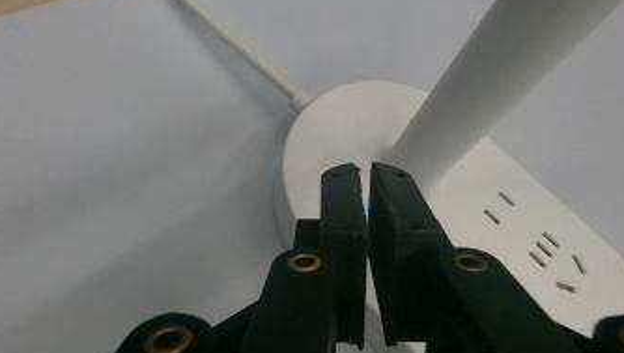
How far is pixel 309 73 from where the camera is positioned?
220mm

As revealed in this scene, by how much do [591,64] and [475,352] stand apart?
29.9 centimetres

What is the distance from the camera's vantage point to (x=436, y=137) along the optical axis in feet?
0.419

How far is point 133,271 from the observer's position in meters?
0.157

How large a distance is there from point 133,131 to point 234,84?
5.3 centimetres

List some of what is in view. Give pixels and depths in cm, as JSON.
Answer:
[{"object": "stem", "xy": [507, 51], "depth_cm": 9.4}]

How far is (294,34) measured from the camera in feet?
0.759

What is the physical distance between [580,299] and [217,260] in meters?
0.144

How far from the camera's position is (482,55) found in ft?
0.326

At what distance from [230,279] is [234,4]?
15.6cm

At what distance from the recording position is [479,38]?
0.326 ft

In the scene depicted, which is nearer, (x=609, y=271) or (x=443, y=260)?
(x=443, y=260)

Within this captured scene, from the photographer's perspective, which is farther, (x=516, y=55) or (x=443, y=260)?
(x=516, y=55)

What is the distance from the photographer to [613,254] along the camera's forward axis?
0.167 metres

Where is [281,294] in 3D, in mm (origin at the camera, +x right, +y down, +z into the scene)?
(-5, 18, 63)

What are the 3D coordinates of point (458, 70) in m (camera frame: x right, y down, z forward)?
(0.040, -0.029, 0.109)

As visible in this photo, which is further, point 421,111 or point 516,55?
point 421,111

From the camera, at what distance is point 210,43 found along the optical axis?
215 millimetres
